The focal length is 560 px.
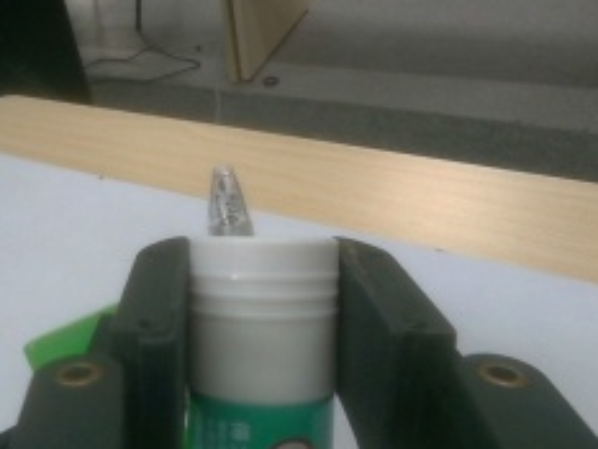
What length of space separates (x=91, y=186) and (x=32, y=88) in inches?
35.09

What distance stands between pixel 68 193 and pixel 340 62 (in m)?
1.630

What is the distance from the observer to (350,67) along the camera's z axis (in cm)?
181.9

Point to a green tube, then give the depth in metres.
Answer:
(260,440), 0.083 metres

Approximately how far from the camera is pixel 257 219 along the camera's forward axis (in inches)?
11.82

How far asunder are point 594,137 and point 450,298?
1431mm

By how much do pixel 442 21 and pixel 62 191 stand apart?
6.313ft

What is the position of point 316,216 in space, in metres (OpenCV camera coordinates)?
(0.009, -0.004, 0.330)

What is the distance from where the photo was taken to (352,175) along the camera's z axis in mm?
358

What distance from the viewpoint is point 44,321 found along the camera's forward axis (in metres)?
0.251

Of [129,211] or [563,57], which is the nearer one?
[129,211]

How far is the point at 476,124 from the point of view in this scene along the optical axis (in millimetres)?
1566

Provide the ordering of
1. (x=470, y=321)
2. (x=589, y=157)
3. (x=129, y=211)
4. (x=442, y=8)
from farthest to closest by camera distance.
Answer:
1. (x=442, y=8)
2. (x=589, y=157)
3. (x=129, y=211)
4. (x=470, y=321)

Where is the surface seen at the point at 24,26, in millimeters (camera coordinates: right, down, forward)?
(-532, -386, 1026)

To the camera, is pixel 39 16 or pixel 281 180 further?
pixel 39 16

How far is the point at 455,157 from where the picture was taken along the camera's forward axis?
57.71 inches

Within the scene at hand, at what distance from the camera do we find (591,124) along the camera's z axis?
5.067ft

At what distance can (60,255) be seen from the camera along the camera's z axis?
28.4cm
